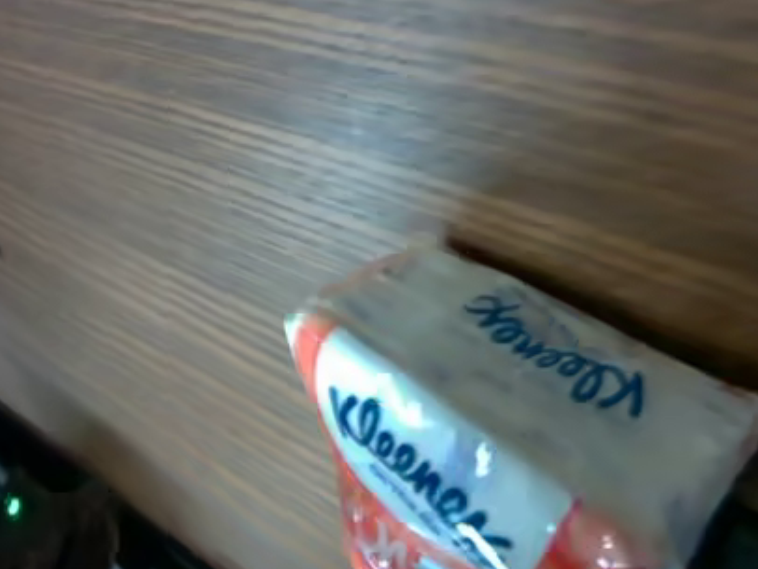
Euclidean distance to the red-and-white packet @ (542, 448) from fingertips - 4cm
